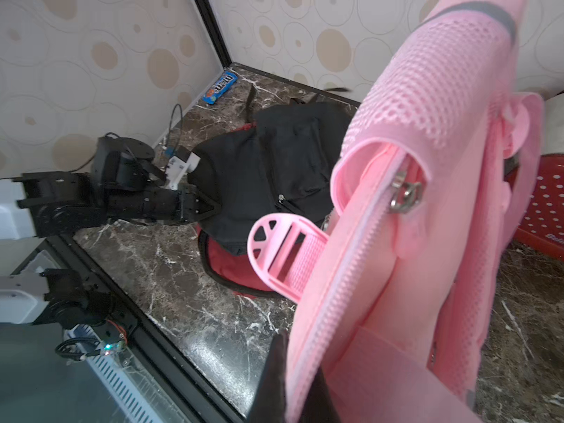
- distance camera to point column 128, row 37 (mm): 652
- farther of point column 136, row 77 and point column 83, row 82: point column 136, row 77
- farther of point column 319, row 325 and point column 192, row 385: point column 192, row 385
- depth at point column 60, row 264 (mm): 640
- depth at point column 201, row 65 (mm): 857
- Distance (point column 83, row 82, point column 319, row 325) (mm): 819
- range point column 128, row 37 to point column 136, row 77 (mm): 93
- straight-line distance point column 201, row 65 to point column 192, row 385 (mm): 898
